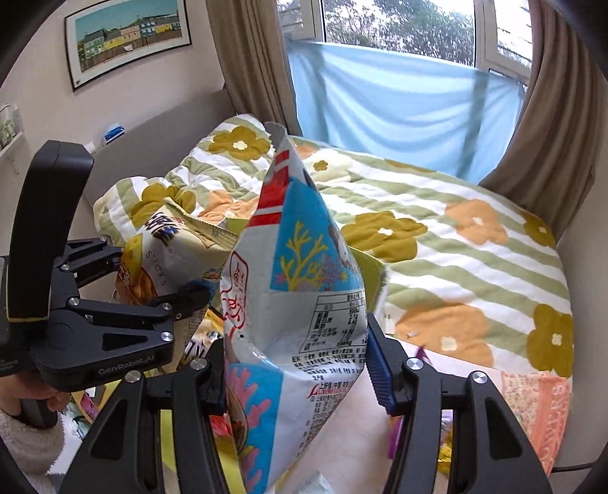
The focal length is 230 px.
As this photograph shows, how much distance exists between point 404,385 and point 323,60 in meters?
1.316

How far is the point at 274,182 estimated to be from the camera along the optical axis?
0.253ft

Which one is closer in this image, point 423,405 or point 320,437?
point 423,405

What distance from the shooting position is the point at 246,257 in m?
0.080

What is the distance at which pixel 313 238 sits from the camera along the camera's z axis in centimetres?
7.7

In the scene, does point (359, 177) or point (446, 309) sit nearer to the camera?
point (446, 309)

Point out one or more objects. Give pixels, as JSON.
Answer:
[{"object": "window", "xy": [405, 28]}, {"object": "cheese bag", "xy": [179, 250]}, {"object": "orange patterned cloth", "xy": [540, 406]}]

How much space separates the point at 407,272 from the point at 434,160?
0.799m

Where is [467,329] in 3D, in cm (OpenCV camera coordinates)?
(36.7, 15.9, 41.3)

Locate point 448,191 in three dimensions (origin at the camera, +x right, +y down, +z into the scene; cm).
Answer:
(52.9, -24.4, 71.2)

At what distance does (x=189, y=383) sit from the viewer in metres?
0.064

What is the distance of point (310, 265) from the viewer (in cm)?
7.8

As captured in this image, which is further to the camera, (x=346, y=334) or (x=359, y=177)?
(x=359, y=177)

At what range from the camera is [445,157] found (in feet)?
3.053

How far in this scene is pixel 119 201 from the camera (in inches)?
22.74

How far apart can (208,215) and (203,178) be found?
17.6cm

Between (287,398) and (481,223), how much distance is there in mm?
825

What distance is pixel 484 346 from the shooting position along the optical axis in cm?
37.8
